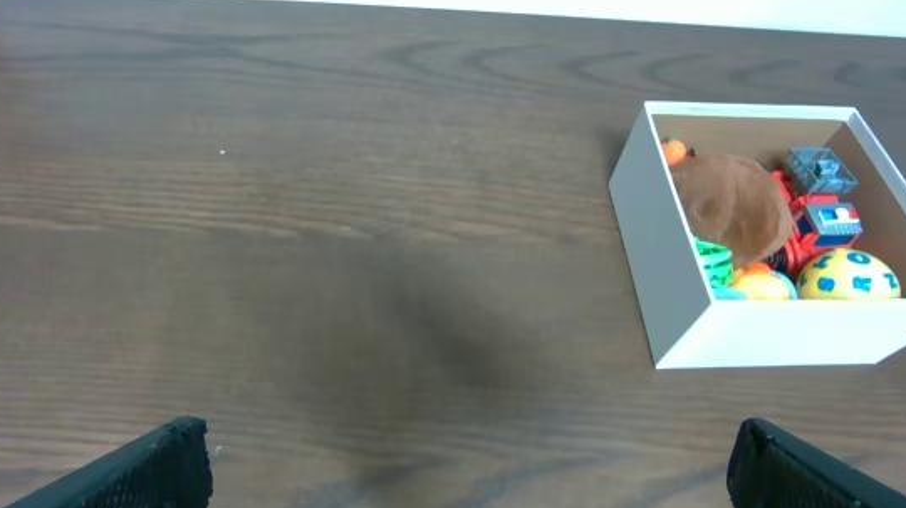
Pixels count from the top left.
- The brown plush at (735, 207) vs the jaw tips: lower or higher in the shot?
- Higher
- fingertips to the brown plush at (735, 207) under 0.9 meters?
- Yes
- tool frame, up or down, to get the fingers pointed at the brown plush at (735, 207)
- Down
